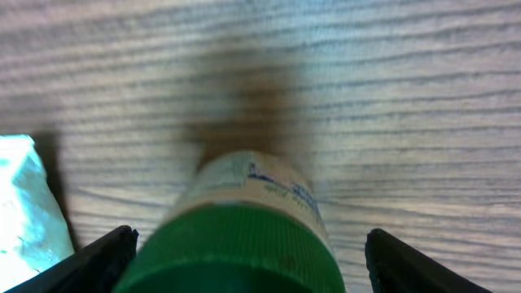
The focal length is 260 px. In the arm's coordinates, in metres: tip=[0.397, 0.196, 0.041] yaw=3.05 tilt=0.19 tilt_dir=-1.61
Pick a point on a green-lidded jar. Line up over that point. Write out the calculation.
Green-lidded jar: at (238, 241)
Where the gripper would land: (259, 189)
Offset right in the image ≈ -0.004 m
Offset up in the image ≈ 0.021 m (as if seen from straight overhead; perspective puts the point's pixel below the landing spot)
Image right, in the arm's axes = (cos(yaw), sin(yaw)) = (cos(3.05), sin(3.05)) = (-0.996, 0.091)
Image up, in the arm's axes = (-sin(yaw), cos(yaw)) = (-0.091, -0.996)
Move = offset right × image right + offset up × image up = -0.004 × (-0.996, 0.091) + 0.021 × (-0.091, -0.996) = (0.002, -0.021) m
New position = tip + move = (0.397, 0.196) + (0.002, -0.021) = (0.399, 0.175) m
Distance to move = √(0.002² + (-0.021)²) = 0.021 m
Lined up before the move (within 0.02 m)? 0.021 ≥ 0.02, so no
